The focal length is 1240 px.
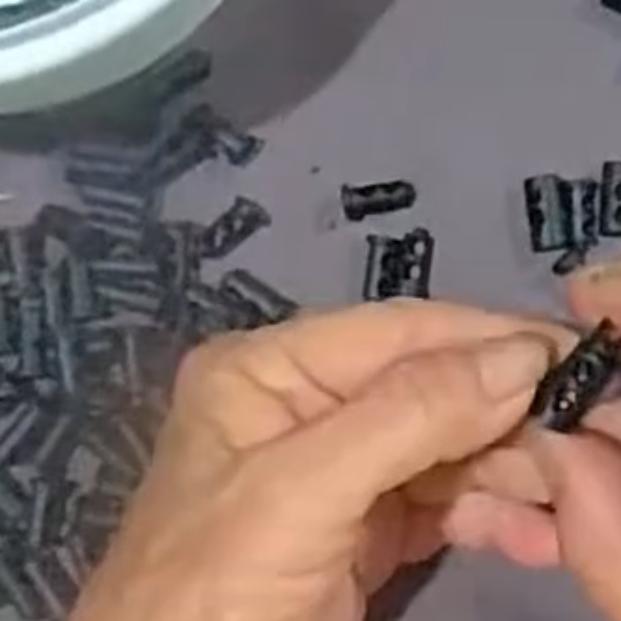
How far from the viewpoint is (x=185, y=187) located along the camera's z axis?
0.995 feet

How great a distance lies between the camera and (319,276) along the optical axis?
303mm

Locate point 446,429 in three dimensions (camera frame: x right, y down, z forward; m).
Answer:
(0.025, 0.022, 0.227)

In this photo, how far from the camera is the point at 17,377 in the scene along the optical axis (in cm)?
29.9

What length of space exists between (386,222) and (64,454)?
0.308ft

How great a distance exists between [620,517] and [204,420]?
0.083 m

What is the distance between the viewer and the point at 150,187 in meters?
0.303

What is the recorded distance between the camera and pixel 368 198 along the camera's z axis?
302 mm

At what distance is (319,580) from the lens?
0.226 meters

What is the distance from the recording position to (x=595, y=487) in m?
0.235

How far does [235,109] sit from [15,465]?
0.325 feet

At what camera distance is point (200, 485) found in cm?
23.2

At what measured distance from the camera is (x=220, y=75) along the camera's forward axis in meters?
0.307

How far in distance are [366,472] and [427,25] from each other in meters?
0.134

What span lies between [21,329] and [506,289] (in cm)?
11.5

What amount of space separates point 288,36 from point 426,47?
3.4 centimetres

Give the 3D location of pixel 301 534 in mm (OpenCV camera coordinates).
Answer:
(-1, 40, 222)

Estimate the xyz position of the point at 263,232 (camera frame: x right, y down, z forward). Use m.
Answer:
(-0.011, -0.019, 0.305)
